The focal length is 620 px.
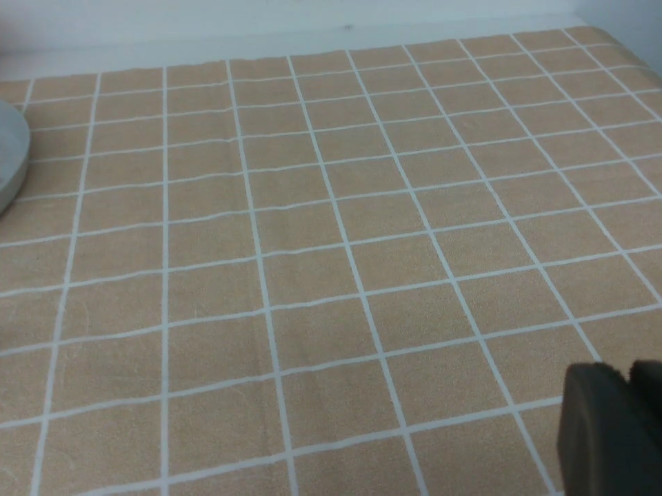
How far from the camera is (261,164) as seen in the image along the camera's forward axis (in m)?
0.400

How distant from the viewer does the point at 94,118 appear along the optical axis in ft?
1.456

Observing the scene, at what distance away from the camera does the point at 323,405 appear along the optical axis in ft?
0.874

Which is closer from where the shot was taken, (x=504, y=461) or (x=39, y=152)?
(x=504, y=461)

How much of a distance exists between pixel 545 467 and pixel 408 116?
26.8 cm

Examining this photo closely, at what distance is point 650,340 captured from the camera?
28.6 cm

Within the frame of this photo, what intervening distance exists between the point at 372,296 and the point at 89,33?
0.359 m

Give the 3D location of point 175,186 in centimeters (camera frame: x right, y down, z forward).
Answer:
(-9.3, -3.7, 38.5)

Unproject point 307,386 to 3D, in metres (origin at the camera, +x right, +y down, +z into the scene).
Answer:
(-0.010, 0.061, 0.274)

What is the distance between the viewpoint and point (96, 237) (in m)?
0.351

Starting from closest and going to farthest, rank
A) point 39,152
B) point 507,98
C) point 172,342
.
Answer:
point 172,342, point 39,152, point 507,98

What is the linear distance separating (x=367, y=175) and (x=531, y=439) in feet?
0.640

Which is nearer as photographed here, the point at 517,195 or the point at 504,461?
the point at 504,461

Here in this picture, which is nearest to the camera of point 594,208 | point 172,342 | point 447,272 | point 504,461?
point 504,461

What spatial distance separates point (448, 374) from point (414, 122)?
212mm

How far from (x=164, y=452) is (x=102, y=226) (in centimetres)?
15.2

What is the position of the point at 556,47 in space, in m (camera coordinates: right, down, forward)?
(0.186, -0.166, 0.512)

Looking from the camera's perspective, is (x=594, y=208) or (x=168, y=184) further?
(x=168, y=184)

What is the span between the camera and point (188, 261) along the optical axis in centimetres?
33.5

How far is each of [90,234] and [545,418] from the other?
10.00 inches

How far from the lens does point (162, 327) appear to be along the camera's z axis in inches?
11.86

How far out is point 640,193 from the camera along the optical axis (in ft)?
1.208

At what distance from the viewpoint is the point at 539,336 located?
0.290m
